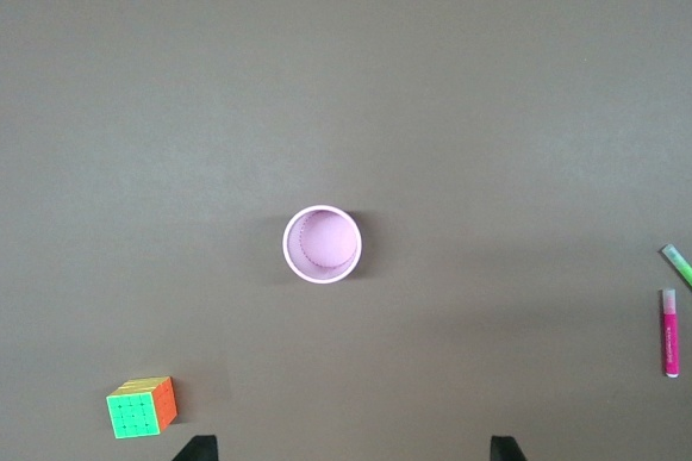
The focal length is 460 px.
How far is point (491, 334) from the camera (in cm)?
66.0
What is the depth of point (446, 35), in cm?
58.8
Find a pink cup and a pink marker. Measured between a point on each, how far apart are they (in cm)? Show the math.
Pink cup: pixel (323, 237), depth ≈ 61.6 cm
Pink marker: pixel (669, 294), depth ≈ 65.8 cm
Gap across the image ≈ 49.8 cm
Depth gap = 65.8 − 61.6 = 4.2 cm
Straight-line distance = √(gap across the image² + depth gap²) = √(49.8² + 4.2²) = 50.0 cm
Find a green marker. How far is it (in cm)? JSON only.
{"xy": [669, 250], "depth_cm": 64.6}
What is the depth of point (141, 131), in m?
0.595
